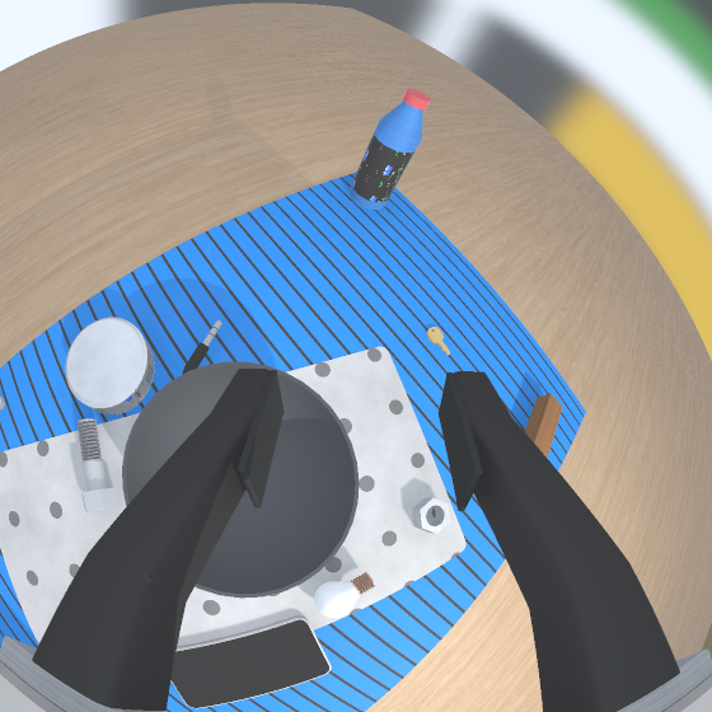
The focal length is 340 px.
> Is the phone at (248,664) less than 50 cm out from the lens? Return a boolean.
true
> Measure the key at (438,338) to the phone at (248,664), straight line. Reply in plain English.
The key at (438,338) and the phone at (248,664) sit about 39.7 cm from each other.
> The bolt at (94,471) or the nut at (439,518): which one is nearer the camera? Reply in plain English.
Of the nut at (439,518) and the bolt at (94,471), the one nearer the lens is the bolt.
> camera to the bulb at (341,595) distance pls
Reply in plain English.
From the viewpoint of this photo, the bulb at (341,595) is 22.8 cm away.
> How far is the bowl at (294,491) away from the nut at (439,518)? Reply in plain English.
The nut at (439,518) lies at a distance from the bowl at (294,491) of about 14.7 cm.
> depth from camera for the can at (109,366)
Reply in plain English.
From where the picture was taken, the can at (109,366) is about 23.4 cm away.
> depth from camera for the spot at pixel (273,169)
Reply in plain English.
The estimated depth of the spot at pixel (273,169) from the camera is 126.5 cm.
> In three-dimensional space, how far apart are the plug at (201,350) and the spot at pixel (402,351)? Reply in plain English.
The direct distance between the plug at (201,350) and the spot at pixel (402,351) works out to 21.0 cm.
